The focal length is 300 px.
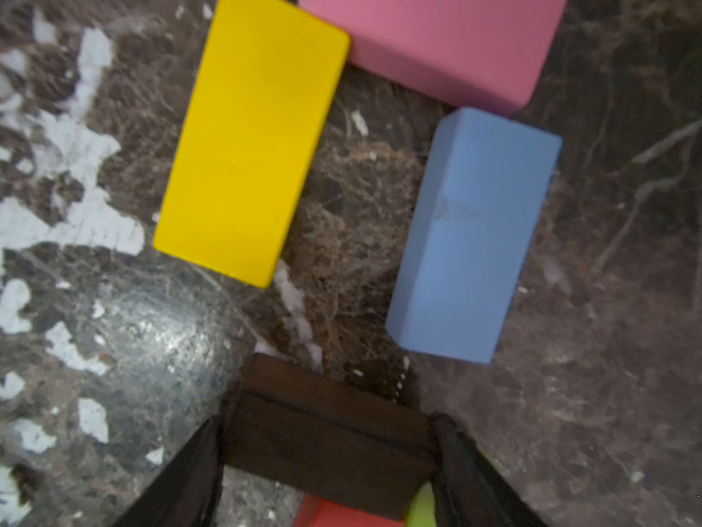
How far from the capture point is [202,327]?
0.289 ft

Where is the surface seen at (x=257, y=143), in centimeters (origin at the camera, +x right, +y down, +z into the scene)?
(-2.2, -2.7, 6.8)

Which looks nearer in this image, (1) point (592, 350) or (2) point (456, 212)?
(2) point (456, 212)

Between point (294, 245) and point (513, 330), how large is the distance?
79 mm

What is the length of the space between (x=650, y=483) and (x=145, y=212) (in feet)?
0.687

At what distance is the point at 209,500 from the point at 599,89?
16.0 cm

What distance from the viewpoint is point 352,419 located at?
0.264 feet

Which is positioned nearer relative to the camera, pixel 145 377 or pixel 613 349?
pixel 145 377

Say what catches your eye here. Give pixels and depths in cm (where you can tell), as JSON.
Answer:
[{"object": "pink brick", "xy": [445, 50], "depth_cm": 7.3}, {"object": "light blue brick", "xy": [473, 237], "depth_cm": 8.1}, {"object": "yellow brick", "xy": [249, 141], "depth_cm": 6.8}, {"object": "dark brown brick", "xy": [318, 401]}]

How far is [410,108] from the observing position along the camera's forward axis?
8.8cm

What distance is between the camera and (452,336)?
0.280ft

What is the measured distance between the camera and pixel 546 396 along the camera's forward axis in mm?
114

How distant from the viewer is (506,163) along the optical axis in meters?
0.079

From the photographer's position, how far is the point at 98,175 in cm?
7.7

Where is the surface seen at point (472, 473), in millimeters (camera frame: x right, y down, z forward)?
(28, 46, 72)

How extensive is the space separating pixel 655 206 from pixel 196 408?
16.4cm

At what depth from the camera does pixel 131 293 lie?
83 millimetres
